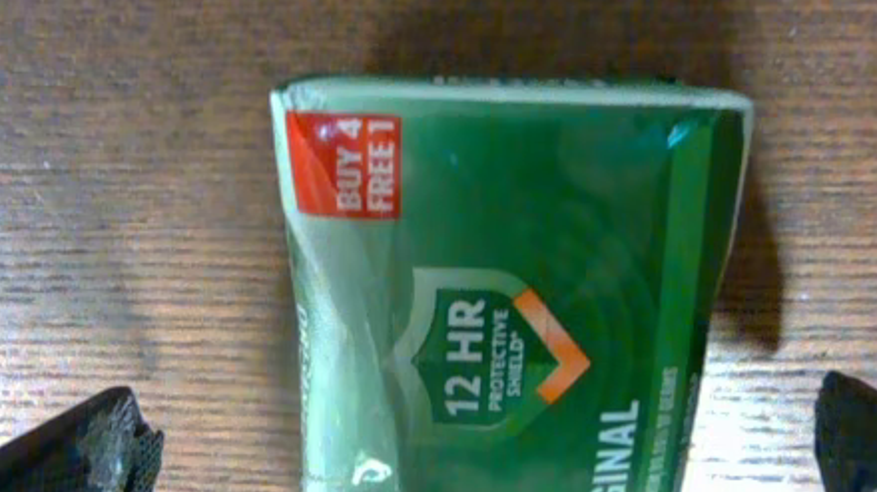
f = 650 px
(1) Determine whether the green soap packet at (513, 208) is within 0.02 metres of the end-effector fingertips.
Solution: no
